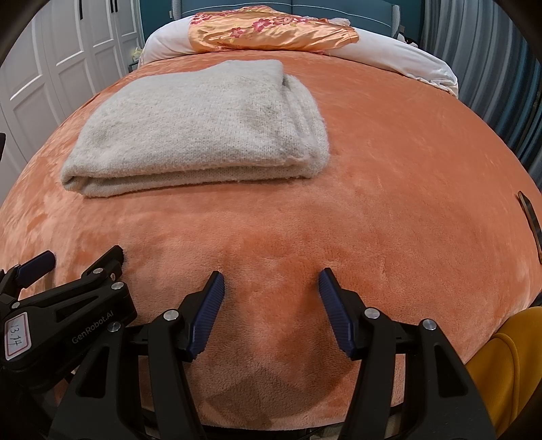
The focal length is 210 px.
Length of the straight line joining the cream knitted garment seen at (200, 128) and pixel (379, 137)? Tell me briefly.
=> approx 21.0 cm
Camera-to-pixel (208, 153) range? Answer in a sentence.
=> That's 14.7 cm.
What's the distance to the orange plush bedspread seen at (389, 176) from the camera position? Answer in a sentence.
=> The camera is 18.1 cm from the orange plush bedspread seen at (389, 176).
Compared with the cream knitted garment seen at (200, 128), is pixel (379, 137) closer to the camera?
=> No.
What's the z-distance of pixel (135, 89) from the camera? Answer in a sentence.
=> The depth is 17.3 cm.
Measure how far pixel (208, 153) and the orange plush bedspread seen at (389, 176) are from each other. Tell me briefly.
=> 16.8 cm or so.
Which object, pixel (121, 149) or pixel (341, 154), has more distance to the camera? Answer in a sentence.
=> Pixel (341, 154), it's more distant.
